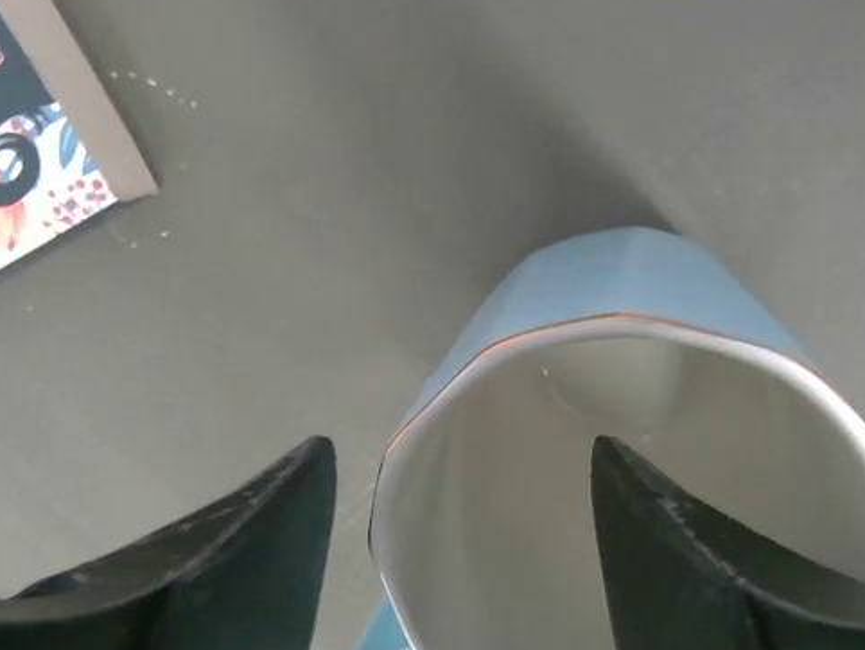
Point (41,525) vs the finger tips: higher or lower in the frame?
lower

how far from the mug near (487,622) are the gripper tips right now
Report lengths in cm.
3.5 cm

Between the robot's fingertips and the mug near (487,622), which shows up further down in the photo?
the mug near (487,622)

